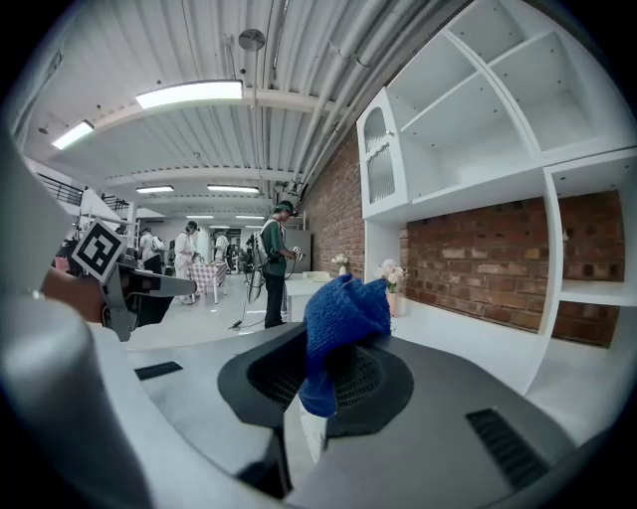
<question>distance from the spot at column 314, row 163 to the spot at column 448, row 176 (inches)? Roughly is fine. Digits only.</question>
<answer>84</answer>
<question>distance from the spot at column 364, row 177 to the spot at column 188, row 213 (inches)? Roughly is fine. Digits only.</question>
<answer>231</answer>
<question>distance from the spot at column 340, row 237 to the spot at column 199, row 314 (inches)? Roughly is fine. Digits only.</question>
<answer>104</answer>
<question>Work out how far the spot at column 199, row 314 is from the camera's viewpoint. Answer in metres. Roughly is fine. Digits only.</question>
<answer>2.06</answer>
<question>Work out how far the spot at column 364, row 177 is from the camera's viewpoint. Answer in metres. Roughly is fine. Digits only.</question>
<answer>0.73</answer>
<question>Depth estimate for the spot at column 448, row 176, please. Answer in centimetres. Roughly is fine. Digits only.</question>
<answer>51</answer>
